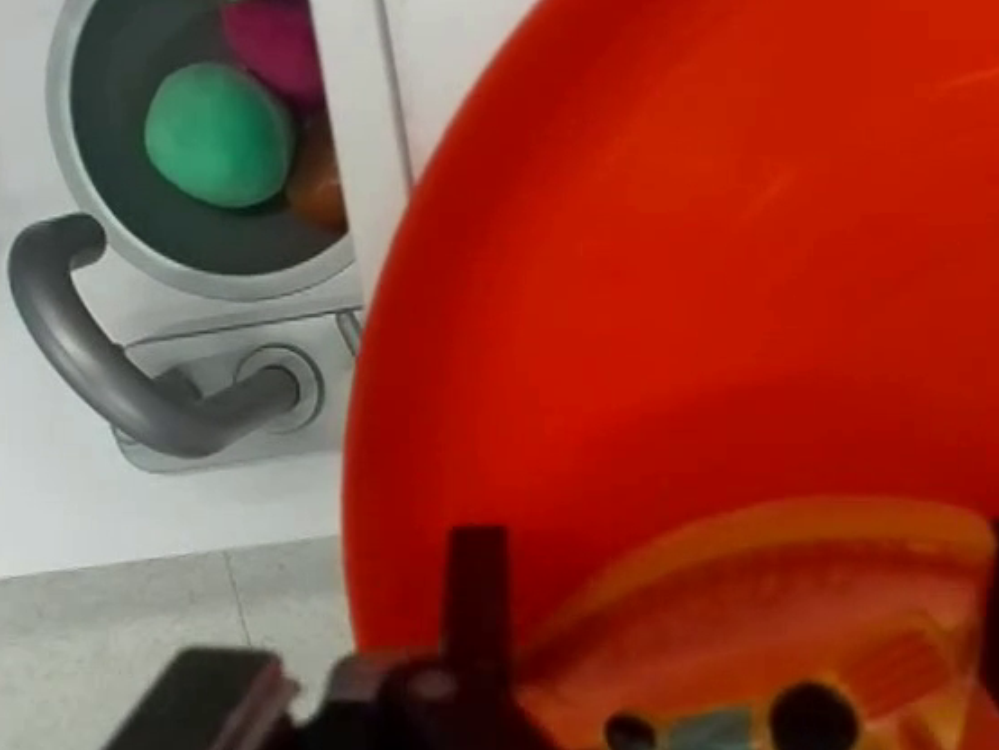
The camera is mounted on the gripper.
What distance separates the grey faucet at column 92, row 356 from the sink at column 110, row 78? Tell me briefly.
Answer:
About 20.9 cm apart.
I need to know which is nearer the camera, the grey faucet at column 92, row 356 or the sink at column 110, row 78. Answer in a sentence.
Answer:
That would be the grey faucet.
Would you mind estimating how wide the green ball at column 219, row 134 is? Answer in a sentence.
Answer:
It measures about 6.6 cm.
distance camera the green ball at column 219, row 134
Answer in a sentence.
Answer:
It's about 57.5 cm away.
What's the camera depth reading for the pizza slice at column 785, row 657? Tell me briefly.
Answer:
Maybe 16.8 cm.
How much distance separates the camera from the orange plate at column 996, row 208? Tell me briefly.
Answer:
Close to 16.6 cm.
